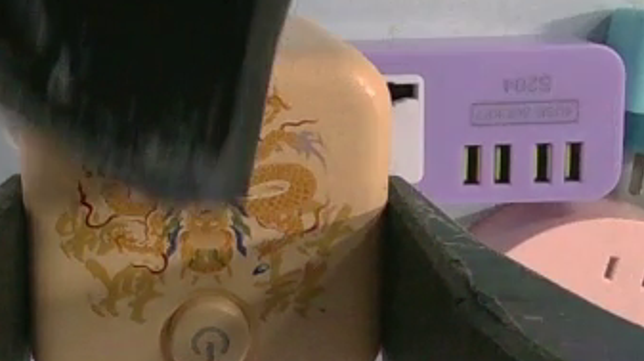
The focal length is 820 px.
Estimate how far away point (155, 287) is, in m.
0.126
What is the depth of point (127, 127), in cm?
8.9
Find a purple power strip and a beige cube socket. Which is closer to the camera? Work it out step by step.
Purple power strip: at (509, 104), depth ≈ 25.1 cm
Beige cube socket: at (199, 297), depth ≈ 12.6 cm
Depths: 12.6 < 25.1
Closer to the camera: beige cube socket
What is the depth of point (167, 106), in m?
0.087
